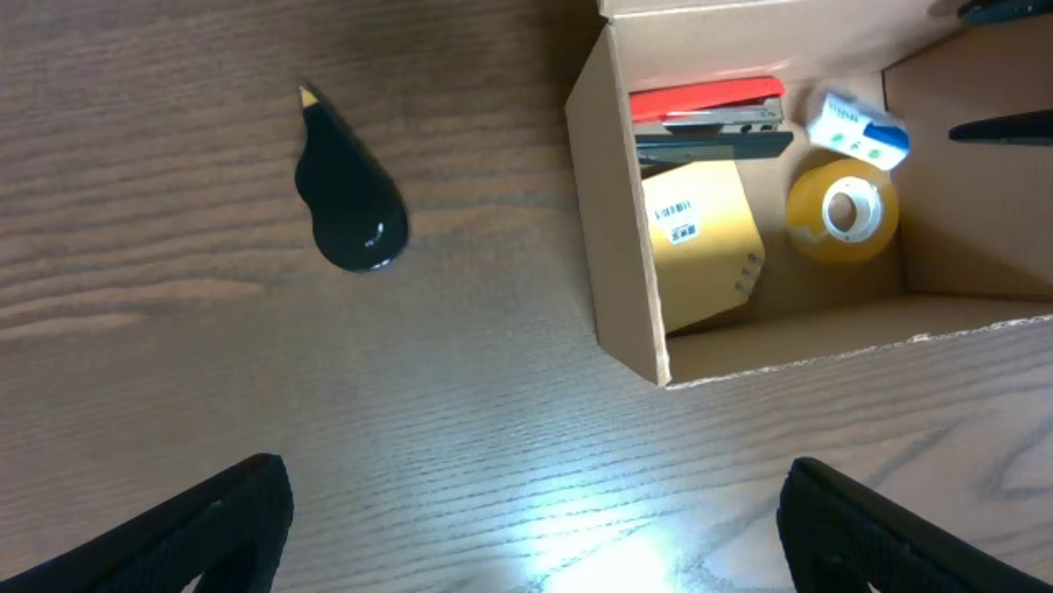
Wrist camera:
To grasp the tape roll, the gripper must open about 2.3 in.
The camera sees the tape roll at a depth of 11.3 in.
